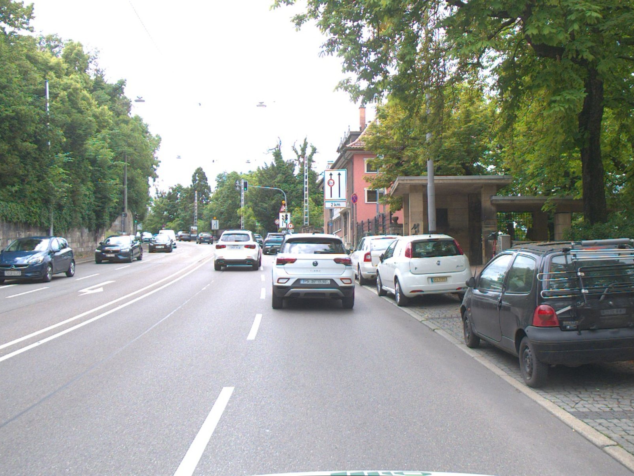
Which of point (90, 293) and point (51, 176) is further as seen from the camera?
point (51, 176)

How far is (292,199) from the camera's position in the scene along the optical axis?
76332mm

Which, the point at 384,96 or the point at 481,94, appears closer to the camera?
the point at 384,96

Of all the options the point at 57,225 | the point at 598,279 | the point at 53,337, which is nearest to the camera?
the point at 598,279

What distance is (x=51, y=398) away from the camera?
20.6ft

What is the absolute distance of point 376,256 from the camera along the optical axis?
62.5ft

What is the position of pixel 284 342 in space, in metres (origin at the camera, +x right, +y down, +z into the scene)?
(-0.48, 1.48, 9.53)

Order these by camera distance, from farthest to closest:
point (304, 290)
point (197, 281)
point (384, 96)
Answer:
point (197, 281) → point (384, 96) → point (304, 290)

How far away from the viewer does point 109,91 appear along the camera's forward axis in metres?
61.5

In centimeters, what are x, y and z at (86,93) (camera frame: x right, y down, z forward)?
(-1914, -1150, 5423)

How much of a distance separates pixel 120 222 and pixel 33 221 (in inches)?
1256

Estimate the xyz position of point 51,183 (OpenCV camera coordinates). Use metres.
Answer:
(-12.63, -2.49, 31.17)

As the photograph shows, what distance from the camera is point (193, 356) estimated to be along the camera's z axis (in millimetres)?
8519

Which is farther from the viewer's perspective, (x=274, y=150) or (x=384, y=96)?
(x=274, y=150)

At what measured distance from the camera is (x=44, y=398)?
20.3 ft

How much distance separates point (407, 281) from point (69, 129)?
27.0 m

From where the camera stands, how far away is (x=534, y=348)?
6780mm

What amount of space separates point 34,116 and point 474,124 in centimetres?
1836

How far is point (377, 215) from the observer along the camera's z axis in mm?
35638

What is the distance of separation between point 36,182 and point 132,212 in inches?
1332

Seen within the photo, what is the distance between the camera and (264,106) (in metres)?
35.5

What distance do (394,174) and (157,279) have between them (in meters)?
11.9

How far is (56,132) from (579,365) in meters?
28.5
